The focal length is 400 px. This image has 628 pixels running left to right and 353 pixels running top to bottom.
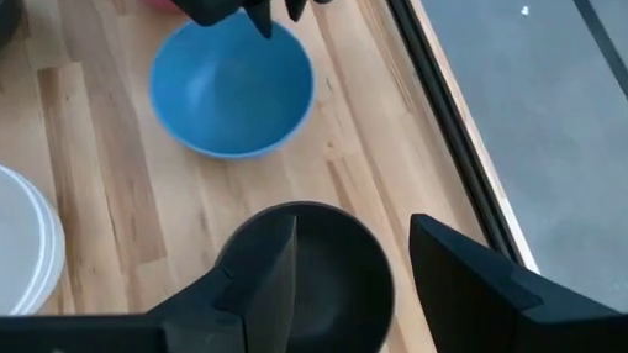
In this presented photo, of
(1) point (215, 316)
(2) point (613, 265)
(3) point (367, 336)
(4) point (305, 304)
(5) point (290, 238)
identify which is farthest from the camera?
(2) point (613, 265)

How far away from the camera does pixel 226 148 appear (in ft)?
1.35

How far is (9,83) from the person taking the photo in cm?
42.2

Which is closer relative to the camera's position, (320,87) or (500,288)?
(500,288)

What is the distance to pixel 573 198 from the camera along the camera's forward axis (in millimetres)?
1520

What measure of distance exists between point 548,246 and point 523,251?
1223 mm

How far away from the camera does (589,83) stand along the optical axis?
1670 mm

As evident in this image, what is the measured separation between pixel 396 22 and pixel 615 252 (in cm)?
149.9

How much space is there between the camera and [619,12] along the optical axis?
1792mm

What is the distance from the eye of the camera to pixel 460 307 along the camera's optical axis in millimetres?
76

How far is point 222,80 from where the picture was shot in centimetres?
43.2

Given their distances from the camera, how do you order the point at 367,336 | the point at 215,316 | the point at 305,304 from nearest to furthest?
the point at 215,316
the point at 367,336
the point at 305,304

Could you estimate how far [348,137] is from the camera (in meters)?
0.45

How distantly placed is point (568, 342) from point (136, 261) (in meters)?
0.41

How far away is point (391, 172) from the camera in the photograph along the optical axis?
0.45 m

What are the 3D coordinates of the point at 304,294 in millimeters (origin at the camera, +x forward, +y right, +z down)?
(380, -9, 110)

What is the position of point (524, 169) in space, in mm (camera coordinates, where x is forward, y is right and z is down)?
(1529, 816, -27)

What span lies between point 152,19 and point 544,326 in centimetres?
50.6

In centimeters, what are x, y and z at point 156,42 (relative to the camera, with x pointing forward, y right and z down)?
(45.4, -18.1, -15.4)

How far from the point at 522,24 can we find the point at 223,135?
1753 millimetres

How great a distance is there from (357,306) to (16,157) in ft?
1.21

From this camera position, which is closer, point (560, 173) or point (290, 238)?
point (290, 238)

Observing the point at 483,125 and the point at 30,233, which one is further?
the point at 483,125
